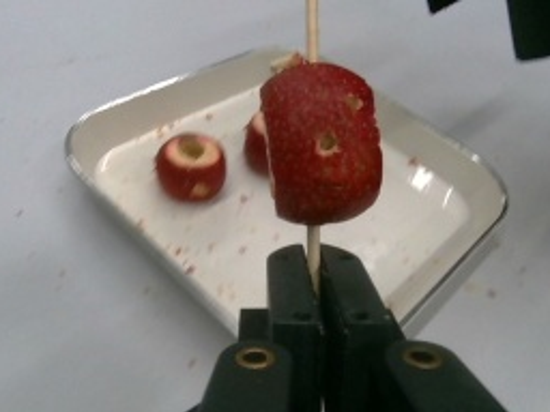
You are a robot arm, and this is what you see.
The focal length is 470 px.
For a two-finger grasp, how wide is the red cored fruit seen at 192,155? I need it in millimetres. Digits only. 27
